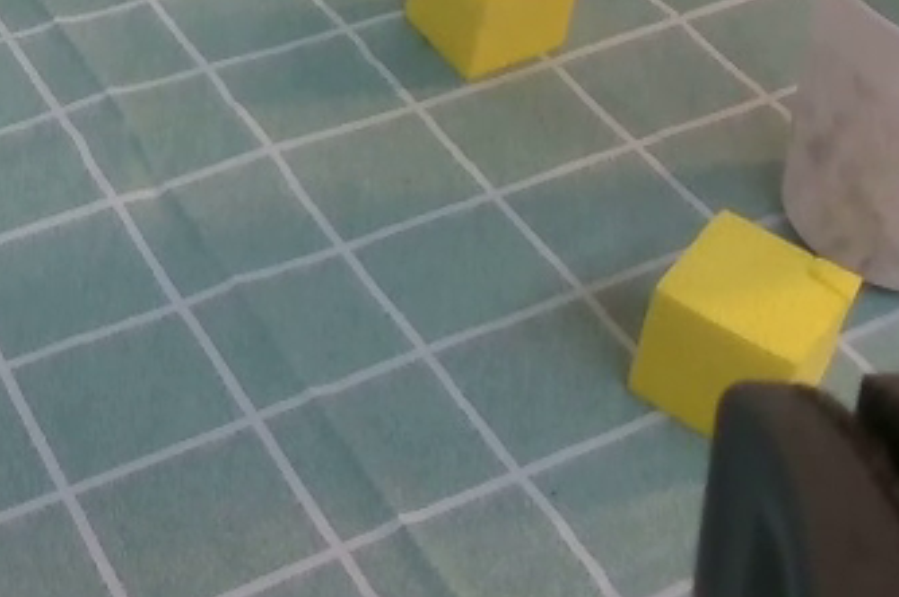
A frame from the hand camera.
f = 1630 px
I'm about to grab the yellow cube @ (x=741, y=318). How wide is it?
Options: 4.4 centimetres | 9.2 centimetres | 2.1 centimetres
4.4 centimetres
